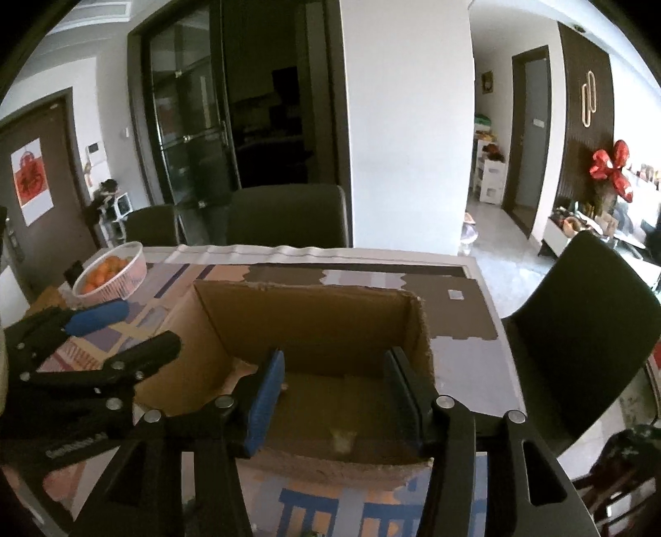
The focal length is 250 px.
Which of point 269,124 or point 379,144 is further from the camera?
point 269,124

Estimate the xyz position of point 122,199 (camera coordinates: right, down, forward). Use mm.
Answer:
(-1748, -703, 1474)

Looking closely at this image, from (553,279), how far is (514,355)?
8.93 inches

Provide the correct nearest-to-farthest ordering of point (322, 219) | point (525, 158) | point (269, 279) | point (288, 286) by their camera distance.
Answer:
point (288, 286) < point (269, 279) < point (322, 219) < point (525, 158)

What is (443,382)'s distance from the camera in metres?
0.30

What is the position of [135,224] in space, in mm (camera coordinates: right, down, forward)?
(-771, -234, 747)

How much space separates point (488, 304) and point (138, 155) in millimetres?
2215

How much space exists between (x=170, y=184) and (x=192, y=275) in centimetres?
154.9

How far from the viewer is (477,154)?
2.78m

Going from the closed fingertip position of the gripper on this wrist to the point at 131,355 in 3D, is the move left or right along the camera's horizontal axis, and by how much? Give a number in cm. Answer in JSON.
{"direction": "left", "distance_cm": 10.2}

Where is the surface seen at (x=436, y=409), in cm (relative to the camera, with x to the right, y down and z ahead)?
(3.4, 4.1, 7.2)

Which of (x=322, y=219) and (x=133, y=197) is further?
(x=133, y=197)

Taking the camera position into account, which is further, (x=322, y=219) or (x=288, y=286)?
(x=322, y=219)

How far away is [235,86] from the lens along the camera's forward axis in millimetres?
1107

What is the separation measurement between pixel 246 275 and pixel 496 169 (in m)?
3.35

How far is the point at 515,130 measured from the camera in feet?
6.85

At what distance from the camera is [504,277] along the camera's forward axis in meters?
1.64

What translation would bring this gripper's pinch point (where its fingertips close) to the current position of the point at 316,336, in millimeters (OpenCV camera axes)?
(-20, 19, 133)

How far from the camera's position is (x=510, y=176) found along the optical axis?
8.060ft

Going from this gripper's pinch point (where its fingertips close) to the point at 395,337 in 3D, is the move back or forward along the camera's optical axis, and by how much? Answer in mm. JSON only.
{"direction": "forward", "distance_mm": 117}

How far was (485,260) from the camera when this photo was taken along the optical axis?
1830mm

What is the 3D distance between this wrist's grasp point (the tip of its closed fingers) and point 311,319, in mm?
121

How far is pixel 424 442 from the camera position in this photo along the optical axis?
6.3cm

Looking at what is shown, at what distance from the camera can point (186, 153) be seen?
138.9cm

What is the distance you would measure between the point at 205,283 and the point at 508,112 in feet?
12.01

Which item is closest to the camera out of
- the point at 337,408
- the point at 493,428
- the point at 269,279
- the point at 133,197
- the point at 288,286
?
the point at 493,428

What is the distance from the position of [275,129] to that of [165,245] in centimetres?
100.9
